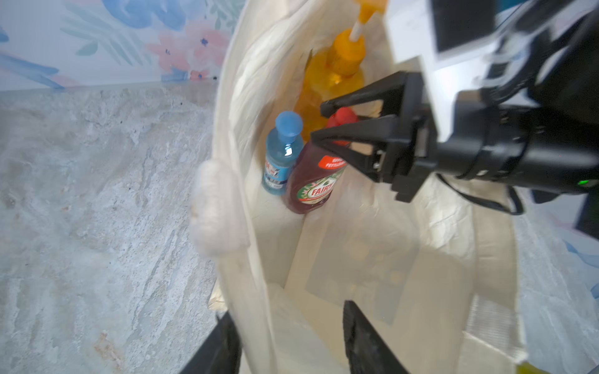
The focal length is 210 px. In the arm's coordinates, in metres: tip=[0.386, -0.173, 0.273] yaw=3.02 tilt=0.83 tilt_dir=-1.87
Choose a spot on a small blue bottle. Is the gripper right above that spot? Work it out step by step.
Small blue bottle: pixel (279, 155)
Going straight down, the gripper lands at: (263, 281)
Gap right in the picture ≈ 0.005 m
Gap up in the picture ≈ 0.144 m
Picture right, in the arm's axes = (cos(yaw), sin(yaw)) = (cos(3.02), sin(3.02)) = (-0.993, 0.121)
Picture up, in the arm's axes = (-sin(yaw), cos(yaw)) = (-0.121, -0.993)
Move = gap right · picture right + gap up · picture up = 0.005 · (-0.993, 0.121) + 0.144 · (-0.121, -0.993) = (-0.022, -0.142) m
Goal = tip + move = (0.386, -0.173) + (-0.022, -0.142) = (0.364, -0.315) m
Length of the move = √((-0.022)² + (-0.142)²) = 0.144 m
Lined up (within 0.02 m)? 0.144 ≥ 0.02, so no
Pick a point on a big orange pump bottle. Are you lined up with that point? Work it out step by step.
Big orange pump bottle: pixel (330, 76)
Going straight down, the gripper lands at: (263, 281)
Gap right in the picture ≈ 0.052 m
Gap up in the picture ≈ 0.205 m
Picture right, in the arm's axes = (cos(yaw), sin(yaw)) = (cos(3.02), sin(3.02)) = (-0.993, 0.121)
Picture up, in the arm's axes = (-sin(yaw), cos(yaw)) = (-0.121, -0.993)
Move = gap right · picture right + gap up · picture up = 0.052 · (-0.993, 0.121) + 0.205 · (-0.121, -0.993) = (-0.076, -0.197) m
Goal = tip + move = (0.386, -0.173) + (-0.076, -0.197) = (0.310, -0.370) m
Length of the move = √((-0.076)² + (-0.197)²) = 0.211 m
Lined up (within 0.02 m)? 0.211 ≥ 0.02, so no
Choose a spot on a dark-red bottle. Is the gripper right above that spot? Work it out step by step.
Dark-red bottle: pixel (315, 186)
Going straight down, the gripper lands at: (263, 281)
Gap right in the picture ≈ 0.054 m
Gap up in the picture ≈ 0.110 m
Picture right, in the arm's axes = (cos(yaw), sin(yaw)) = (cos(3.02), sin(3.02)) = (-0.993, 0.121)
Picture up, in the arm's axes = (-sin(yaw), cos(yaw)) = (-0.121, -0.993)
Move = gap right · picture right + gap up · picture up = 0.054 · (-0.993, 0.121) + 0.110 · (-0.121, -0.993) = (-0.067, -0.103) m
Goal = tip + move = (0.386, -0.173) + (-0.067, -0.103) = (0.319, -0.276) m
Length of the move = √((-0.067)² + (-0.103)²) = 0.123 m
Lined up (within 0.02 m)? 0.123 ≥ 0.02, so no
